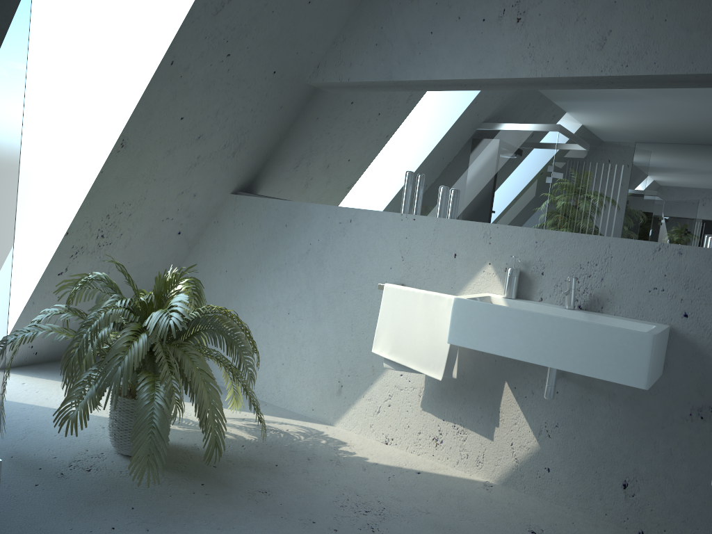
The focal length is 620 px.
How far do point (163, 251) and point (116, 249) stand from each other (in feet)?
1.14

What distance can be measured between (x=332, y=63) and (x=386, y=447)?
6.96 ft

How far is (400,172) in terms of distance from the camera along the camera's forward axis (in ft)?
11.0

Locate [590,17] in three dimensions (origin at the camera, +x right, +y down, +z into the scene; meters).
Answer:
(1.03, -1.09, 2.70)

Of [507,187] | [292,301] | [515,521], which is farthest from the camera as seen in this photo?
[292,301]

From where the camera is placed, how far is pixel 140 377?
2.46m

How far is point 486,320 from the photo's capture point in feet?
8.36

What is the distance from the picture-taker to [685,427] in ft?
8.21

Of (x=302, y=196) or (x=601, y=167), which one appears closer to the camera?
(x=601, y=167)

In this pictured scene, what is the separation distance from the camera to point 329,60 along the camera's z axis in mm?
3476

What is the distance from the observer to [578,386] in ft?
8.96

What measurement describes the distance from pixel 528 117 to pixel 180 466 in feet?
7.48

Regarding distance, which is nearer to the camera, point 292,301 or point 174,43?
point 174,43

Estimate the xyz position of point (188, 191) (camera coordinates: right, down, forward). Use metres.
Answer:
(-0.99, -0.45, 3.64)

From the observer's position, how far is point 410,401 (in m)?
3.20

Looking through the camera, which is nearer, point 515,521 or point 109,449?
point 515,521

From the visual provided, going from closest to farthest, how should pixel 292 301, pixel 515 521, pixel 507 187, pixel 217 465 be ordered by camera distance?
pixel 515 521, pixel 217 465, pixel 507 187, pixel 292 301

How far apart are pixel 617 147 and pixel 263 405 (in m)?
2.37

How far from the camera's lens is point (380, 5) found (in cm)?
329

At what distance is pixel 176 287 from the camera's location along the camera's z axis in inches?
116

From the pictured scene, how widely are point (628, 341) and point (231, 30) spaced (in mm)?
2249

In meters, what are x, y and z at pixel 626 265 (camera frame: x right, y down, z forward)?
(1.15, 0.00, 2.62)

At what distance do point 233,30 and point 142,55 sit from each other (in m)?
0.45
